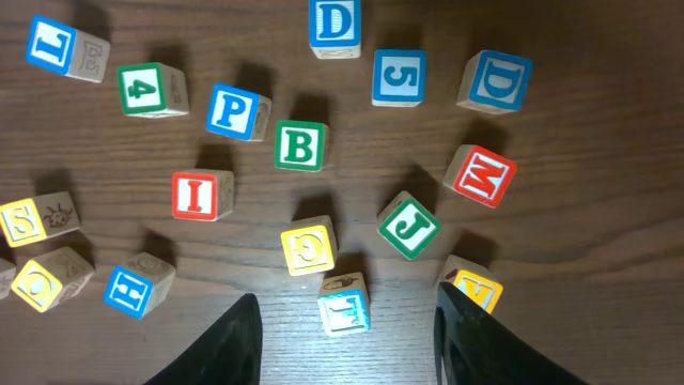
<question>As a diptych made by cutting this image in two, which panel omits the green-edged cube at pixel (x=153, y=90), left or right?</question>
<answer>right</answer>
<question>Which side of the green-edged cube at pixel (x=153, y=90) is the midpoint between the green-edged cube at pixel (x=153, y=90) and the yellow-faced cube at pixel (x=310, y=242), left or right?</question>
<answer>right</answer>
